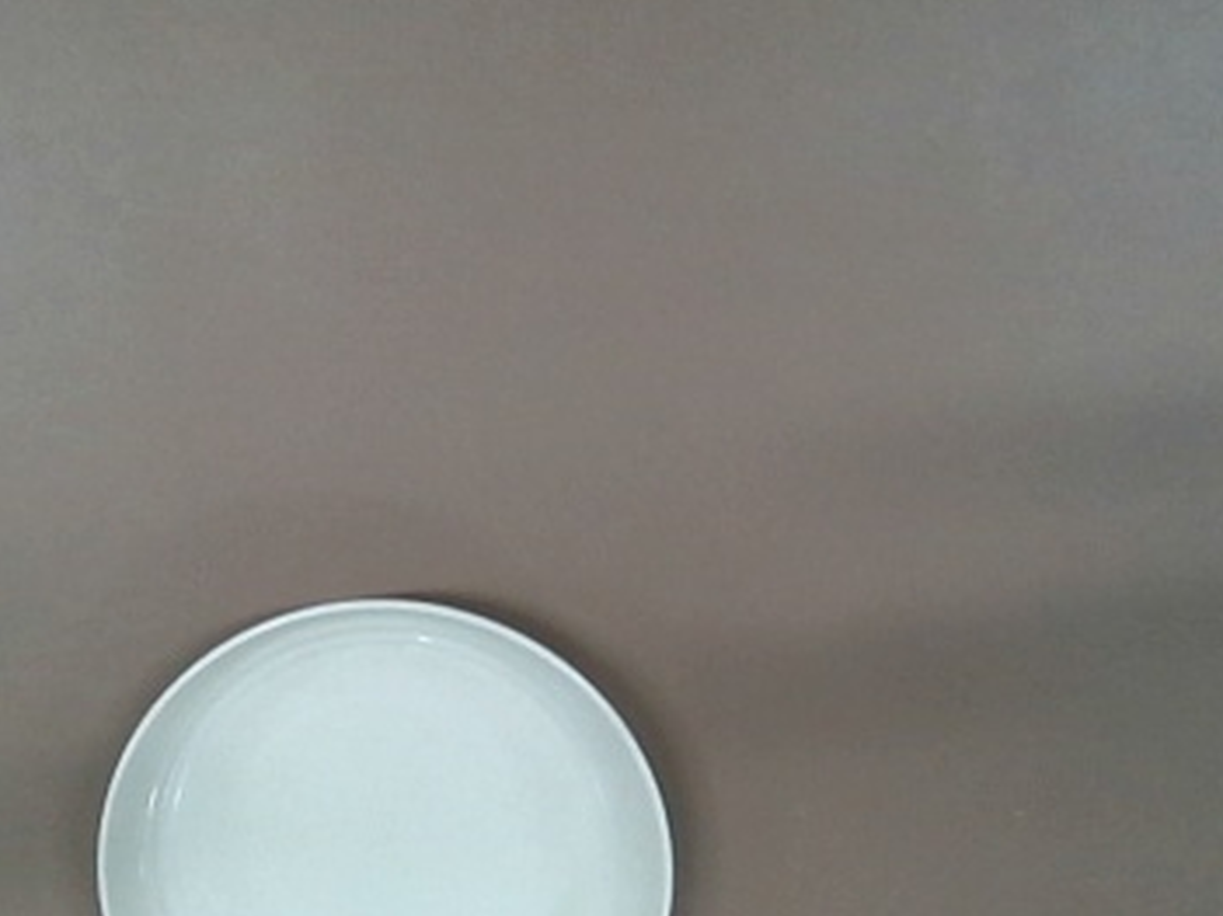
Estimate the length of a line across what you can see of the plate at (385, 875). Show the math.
True span ≈ 19.6 cm
Edges: (99, 868), (670, 868)
Apparent span = 670 - 99 = 571 px
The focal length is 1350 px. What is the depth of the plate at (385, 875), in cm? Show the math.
Depth = focal length · true span / apparent span = 1350 · 19.6 / 571 = 46.3 cm
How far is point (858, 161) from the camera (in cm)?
44.3
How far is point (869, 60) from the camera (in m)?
0.438
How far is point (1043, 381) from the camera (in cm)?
45.3
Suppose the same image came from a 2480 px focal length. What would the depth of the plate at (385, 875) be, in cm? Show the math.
Depth = focal length · true span / apparent span = 2480 · 19.6 / 571 = 85.1 cm
